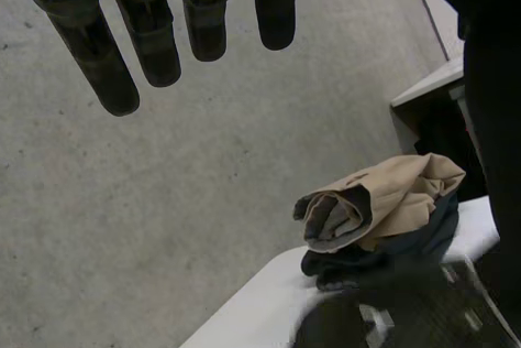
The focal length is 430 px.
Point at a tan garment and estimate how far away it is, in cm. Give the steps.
Position in the image: (388, 198)
Endpoints: (367, 168), (396, 234)
Size in the image = sqrt((396 - 367)^2 + (234 - 168)^2) = 72 px
True size: about 10.1 cm
Distance = focal length * true size / size in the image = 430 * 10.1 / 72 = 60.3 cm
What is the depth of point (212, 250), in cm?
87.9
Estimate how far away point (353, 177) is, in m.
0.609
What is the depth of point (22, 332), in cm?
58.9
